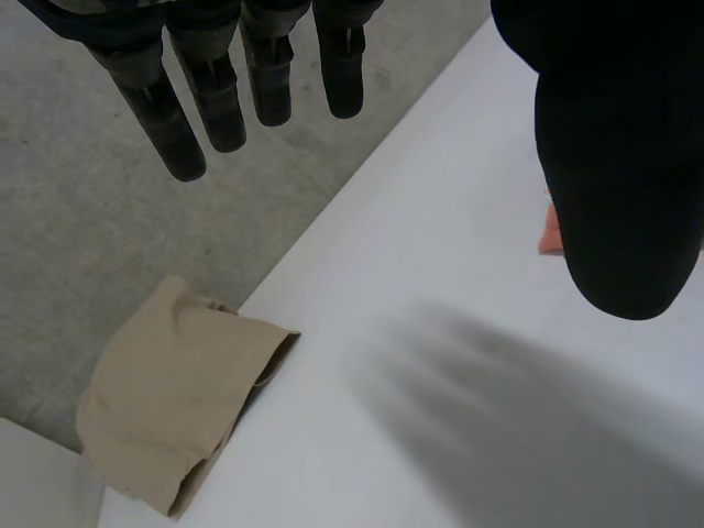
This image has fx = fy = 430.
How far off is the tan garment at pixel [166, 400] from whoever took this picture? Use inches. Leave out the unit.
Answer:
16.9
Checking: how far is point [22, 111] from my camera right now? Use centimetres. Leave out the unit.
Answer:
56.9
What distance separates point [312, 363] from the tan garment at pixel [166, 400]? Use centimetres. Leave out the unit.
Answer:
15.9
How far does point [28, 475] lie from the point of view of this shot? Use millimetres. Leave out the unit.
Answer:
559
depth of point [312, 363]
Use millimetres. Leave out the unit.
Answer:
400
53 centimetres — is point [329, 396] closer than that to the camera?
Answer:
yes
